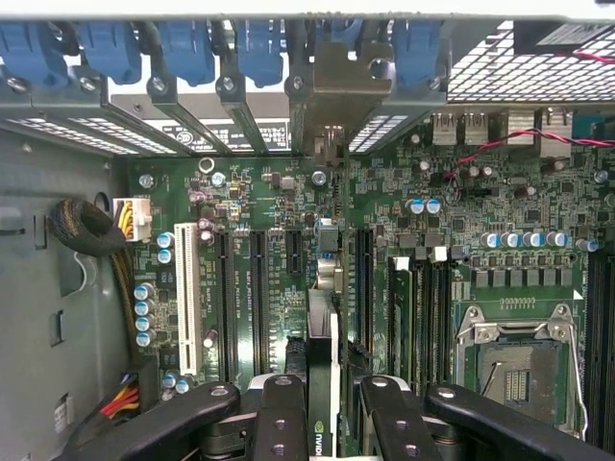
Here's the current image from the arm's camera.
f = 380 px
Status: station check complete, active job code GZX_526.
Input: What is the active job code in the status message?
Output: GZX_526
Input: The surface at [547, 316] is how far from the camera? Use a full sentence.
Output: Along the camera's viewing axis, the surface at [547, 316] is 0.230 m out.
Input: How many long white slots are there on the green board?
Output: There is one long white slot.
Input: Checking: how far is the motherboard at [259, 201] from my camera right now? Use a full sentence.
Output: The range from the camera to the motherboard at [259, 201] is 0.221 m.
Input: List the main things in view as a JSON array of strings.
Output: ["motherboard", "graphics card", "computer case", "blue clips", "CPU socket", "cables", "gripper"]
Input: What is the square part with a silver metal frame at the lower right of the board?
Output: It is a CPU socket.
